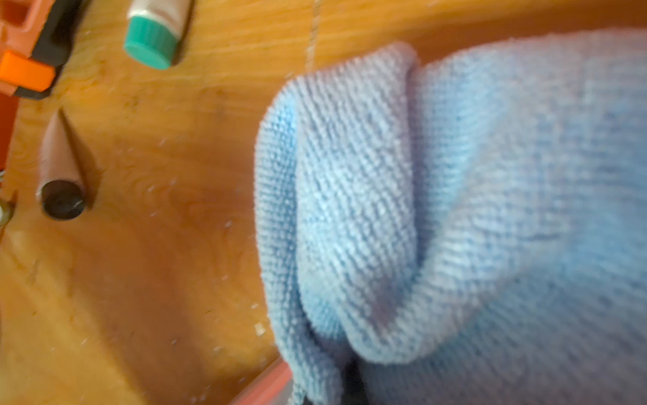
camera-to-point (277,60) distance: 159 mm
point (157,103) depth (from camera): 227 mm
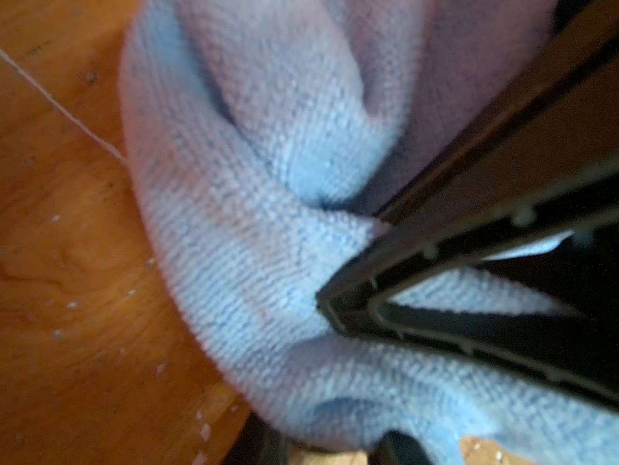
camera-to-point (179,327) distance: 93 mm
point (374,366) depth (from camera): 65 mm
